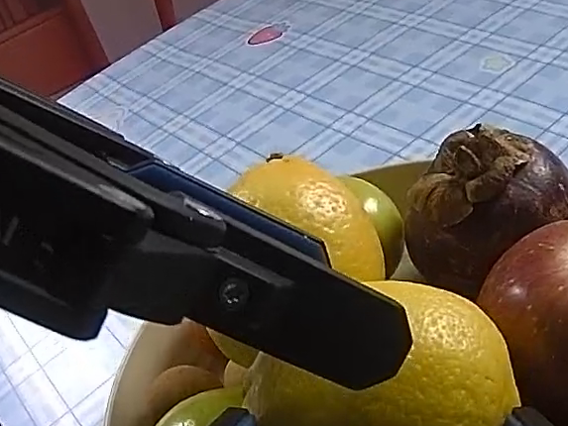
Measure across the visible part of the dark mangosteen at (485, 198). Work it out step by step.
Physical span ≈ 5.6 cm
Edges: (410, 258), (548, 148)
Span in the image = √((548 − 410)² + (258 − 148)²) = 176 px
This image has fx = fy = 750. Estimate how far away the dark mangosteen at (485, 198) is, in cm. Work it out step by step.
Depth = focal length × physical span / span in the image = 750 × 5.6 / 176 = 23.9 cm
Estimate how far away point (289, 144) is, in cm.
38.0
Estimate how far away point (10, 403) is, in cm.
28.9
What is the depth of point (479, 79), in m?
0.382
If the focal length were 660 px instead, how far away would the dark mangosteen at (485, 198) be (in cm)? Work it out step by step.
Depth = focal length × physical span / span in the image = 660 × 5.6 / 176 = 21.0 cm
